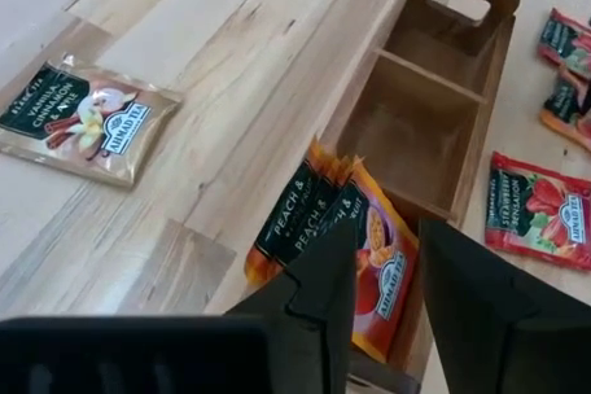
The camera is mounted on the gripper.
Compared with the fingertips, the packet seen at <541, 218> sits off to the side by 10.8 centimetres to the right.
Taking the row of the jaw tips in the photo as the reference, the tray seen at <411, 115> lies above it.
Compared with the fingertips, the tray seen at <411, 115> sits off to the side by 2.6 centimetres to the right.
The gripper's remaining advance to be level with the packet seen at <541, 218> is 14.0 centimetres.
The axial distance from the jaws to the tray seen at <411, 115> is 16.1 centimetres.
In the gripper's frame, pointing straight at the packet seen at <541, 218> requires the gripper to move down.
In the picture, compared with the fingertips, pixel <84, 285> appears lower.
